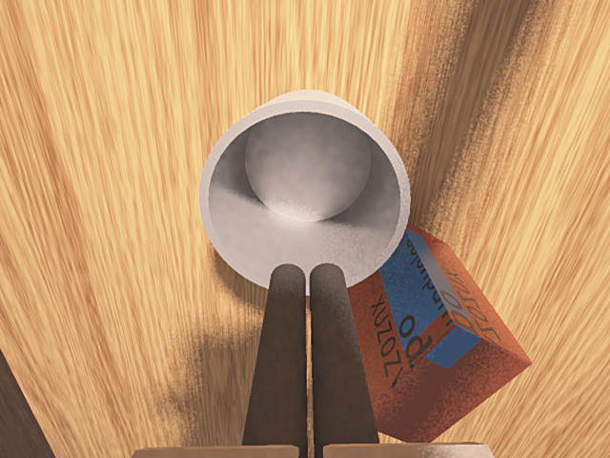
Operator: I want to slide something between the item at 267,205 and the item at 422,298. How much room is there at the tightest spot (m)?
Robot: 0.024 m
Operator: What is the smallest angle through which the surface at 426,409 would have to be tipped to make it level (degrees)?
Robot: 0 deg
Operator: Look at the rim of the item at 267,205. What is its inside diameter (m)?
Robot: 0.074 m
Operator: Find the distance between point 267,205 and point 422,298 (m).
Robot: 0.101 m
